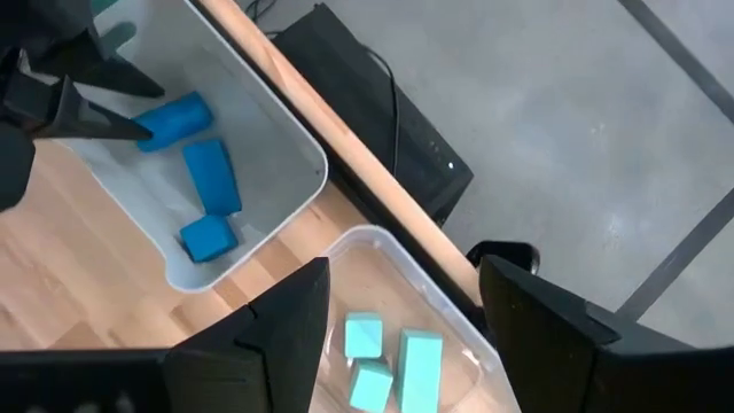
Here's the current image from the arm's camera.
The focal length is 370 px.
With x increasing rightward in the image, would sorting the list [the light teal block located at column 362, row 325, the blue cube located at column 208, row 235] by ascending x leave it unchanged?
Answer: No
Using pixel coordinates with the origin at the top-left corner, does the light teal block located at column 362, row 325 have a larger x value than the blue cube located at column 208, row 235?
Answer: Yes
